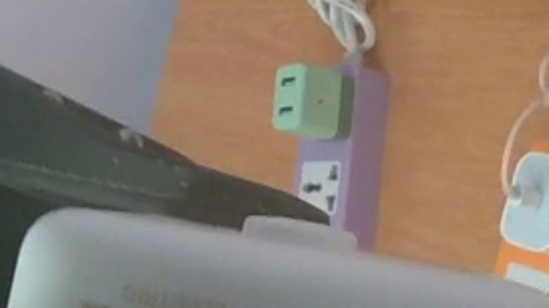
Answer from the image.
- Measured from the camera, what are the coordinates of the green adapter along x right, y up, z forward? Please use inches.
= (1.1, 1.9, 18.5)
